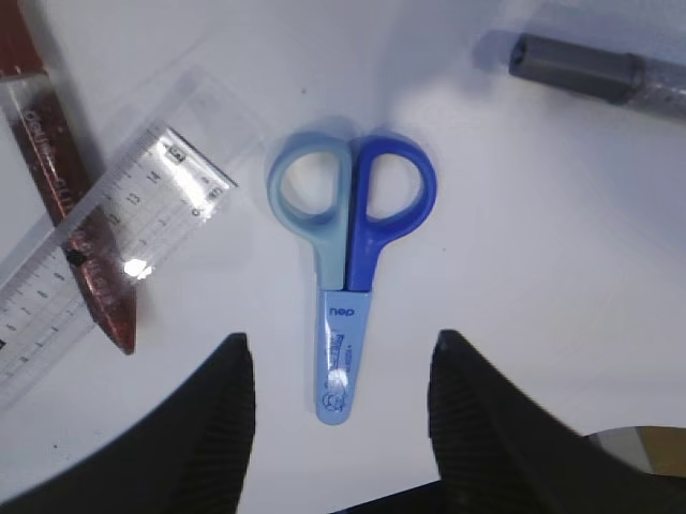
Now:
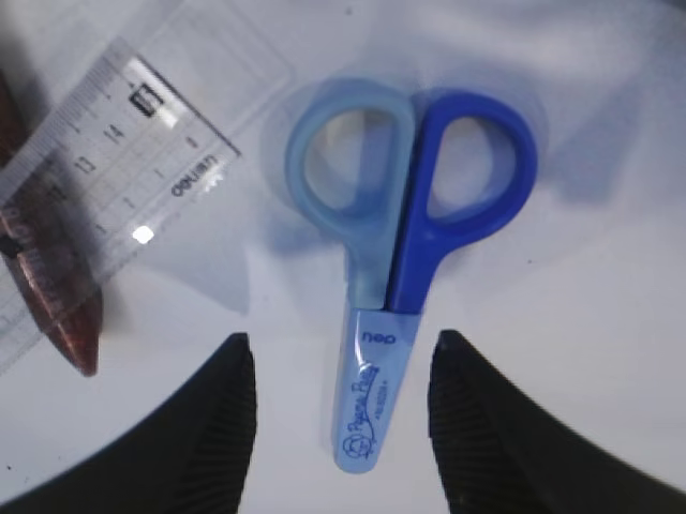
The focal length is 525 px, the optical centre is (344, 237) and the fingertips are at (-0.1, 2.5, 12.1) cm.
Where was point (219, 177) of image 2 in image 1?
[223, 202]
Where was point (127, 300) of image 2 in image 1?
[155, 297]
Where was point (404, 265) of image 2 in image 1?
[355, 255]
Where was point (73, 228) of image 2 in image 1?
[122, 242]
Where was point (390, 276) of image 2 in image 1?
[346, 264]
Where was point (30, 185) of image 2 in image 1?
[95, 214]
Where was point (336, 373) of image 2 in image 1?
[313, 343]
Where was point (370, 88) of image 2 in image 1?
[321, 137]
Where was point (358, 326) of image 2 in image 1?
[326, 303]
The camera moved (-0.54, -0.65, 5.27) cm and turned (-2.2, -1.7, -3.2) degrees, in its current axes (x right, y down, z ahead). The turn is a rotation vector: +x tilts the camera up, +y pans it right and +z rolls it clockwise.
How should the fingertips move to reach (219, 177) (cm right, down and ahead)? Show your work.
In image 1: (223, 202)
Lens distortion: small
Corrected for the turn = (223, 202) rotated by (2.2, 1.7, 3.2) degrees = (242, 176)
Disparity in x = 242 - 219 = 23 px
Pixels from centre = 242 - 344 = -102 px
Depth = (focal length * move right - pixels from centre * move ahead) / disparity = (525 * (-0.54) - (-102) * 5.27) / 23 = (-283.5 - (-537.54)) / 23 = 254.04 / 23 = 11.0 cm
Right of the camera = (x - centre x) * depth / focal length = (219 - 344) * 11.0 / 525 = -2.6 cm
Down from the camera = (y - centre y) * depth / focal length = (177 - 237) * 11.0 / 525 = -1.3 cm
Offset = (right, down, depth) - fingertips = (-2.6, -1.3, 11.0) - (-0.1, 2.5, 12.1) = (-2.5, -3.8, -1.1) cm
Between the fingers? no
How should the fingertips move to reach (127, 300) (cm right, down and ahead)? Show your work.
In image 1: (155, 297)
Lens distortion: small
Corrected for the turn = (155, 297) rotated by (2.2, 1.7, 3.2) degrees = (171, 266)
Disparity in x = 171 - 127 = 44 px
Pixels from centre = 171 - 344 = -173 px
Depth = (focal length * move right - pixels from centre * move ahead) / disparity = (525 * (-0.54) - (-173) * 5.27) / 44 = (-283.5 - (-911.71)) / 44 = 628.21 / 44 = 14.3 cm
Right of the camera = (x - centre x) * depth / focal length = (127 - 344) * 14.3 / 525 = -5.9 cm
Down from the camera = (y - centre y) * depth / focal length = (300 - 237) * 14.3 / 525 = 1.7 cm
Offset = (right, down, depth) - fingertips = (-5.9, 1.7, 14.3) - (-0.1, 2.5, 12.1) = (-5.8, -0.8, 2.2) cm
Between the fingers? no
